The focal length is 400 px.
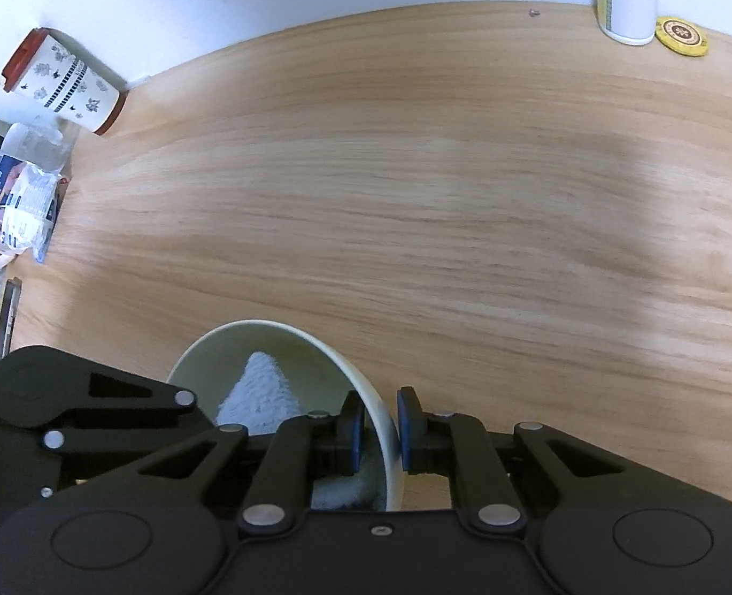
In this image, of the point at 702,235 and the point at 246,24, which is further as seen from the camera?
the point at 246,24

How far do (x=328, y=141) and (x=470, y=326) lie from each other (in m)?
0.151

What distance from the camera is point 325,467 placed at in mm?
92

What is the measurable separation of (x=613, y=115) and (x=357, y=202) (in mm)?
157

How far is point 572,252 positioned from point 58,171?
656mm

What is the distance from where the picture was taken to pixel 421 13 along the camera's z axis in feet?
0.805

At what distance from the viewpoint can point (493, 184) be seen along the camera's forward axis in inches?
7.64

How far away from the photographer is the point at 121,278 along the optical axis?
0.317 m

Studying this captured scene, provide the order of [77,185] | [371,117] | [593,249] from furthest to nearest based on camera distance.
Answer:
[77,185]
[371,117]
[593,249]

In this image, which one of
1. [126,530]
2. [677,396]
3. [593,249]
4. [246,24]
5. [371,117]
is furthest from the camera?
[246,24]

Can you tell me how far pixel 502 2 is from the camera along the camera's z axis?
219 mm

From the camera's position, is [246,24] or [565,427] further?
[246,24]

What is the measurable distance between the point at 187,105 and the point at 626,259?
1.287 ft

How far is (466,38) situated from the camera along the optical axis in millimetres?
223

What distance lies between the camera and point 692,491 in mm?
49

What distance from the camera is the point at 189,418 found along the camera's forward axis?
12.9 centimetres

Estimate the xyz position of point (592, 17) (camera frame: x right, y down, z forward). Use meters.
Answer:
(0.149, -0.193, 0.188)

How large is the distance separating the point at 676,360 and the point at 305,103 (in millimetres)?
281

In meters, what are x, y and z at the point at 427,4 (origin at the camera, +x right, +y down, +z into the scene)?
(0.044, -0.228, 0.246)

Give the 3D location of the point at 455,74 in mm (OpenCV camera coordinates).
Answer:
(55, -142, 219)

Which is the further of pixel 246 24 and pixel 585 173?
pixel 246 24

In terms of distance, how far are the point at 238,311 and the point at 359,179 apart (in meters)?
0.111

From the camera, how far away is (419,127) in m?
0.221
